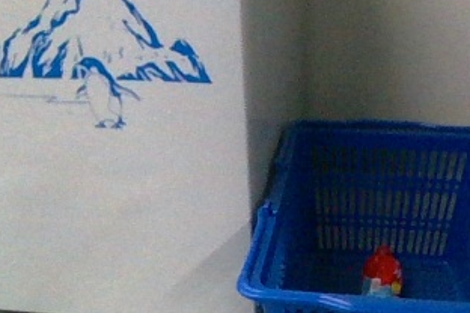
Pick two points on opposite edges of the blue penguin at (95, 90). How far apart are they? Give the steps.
Real size ≈ 6.7 cm
Edge pixels: (76, 73), (122, 115)
Size in pixels = √((122 - 76)² + (115 - 73)²) = 62 px
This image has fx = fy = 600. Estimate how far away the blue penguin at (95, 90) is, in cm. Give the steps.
Depth = focal length × real size / size in pixels = 600 × 6.7 / 62 = 64.8 cm
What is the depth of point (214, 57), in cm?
65.3
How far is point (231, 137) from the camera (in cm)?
70.4
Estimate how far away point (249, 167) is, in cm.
73.0
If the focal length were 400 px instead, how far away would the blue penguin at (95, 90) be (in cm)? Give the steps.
Depth = focal length × real size / size in pixels = 400 × 6.7 / 62 = 43.2 cm
